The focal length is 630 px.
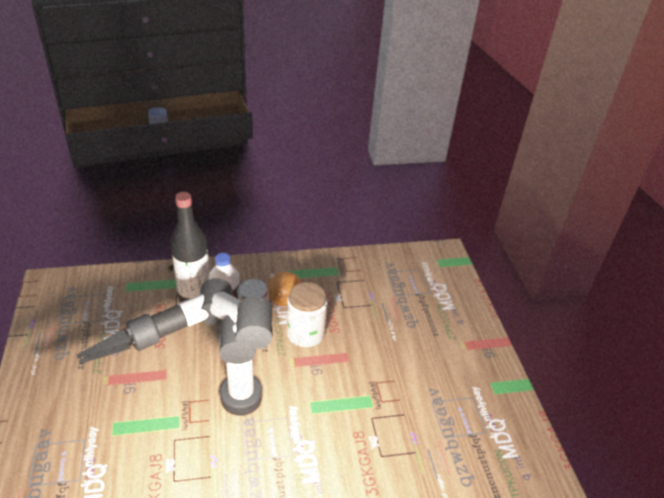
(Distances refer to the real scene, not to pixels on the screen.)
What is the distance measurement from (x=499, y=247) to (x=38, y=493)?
220.2 cm

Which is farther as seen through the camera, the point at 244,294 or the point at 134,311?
the point at 134,311

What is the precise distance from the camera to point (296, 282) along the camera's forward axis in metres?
1.45

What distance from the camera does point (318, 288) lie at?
136.2cm

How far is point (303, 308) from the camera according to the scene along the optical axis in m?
1.32

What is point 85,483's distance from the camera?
113.3 centimetres

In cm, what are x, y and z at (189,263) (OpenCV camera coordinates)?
(-30.8, 3.1, 136.0)

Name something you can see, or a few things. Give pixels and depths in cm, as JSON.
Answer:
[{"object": "jar", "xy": [306, 314], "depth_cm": 132.6}, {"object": "bottle", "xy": [189, 251], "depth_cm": 133.7}]

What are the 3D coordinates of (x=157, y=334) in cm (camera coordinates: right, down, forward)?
(-33.3, 16.3, 120.2)

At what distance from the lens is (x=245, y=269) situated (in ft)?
5.16

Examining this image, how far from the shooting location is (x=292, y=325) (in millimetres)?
1362

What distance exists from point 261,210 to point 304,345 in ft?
5.36

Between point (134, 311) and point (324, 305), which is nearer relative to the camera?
point (324, 305)

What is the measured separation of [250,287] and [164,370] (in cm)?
25.1

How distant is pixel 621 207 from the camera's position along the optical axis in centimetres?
233.5

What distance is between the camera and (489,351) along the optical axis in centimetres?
142.4

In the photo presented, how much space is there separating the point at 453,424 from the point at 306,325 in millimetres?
357

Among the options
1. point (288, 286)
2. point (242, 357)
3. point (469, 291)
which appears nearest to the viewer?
point (242, 357)
